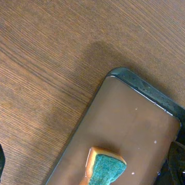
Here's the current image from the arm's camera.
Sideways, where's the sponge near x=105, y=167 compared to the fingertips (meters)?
right 0.026 meters

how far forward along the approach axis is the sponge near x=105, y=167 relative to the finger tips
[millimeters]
98 millimeters

